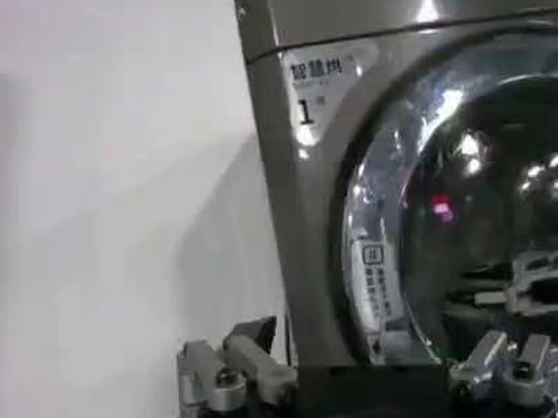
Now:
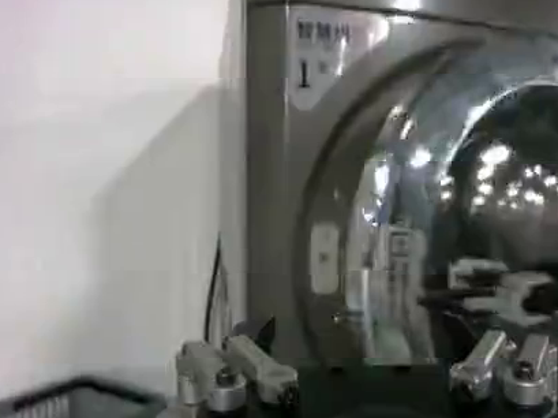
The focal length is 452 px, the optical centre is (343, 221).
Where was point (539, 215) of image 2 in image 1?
out of view
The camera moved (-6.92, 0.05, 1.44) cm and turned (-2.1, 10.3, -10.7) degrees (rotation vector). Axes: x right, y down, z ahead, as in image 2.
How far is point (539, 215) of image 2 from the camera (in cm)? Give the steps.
Match in image 1: out of view, so can't triangulate
Depth ≈ 59.7 cm
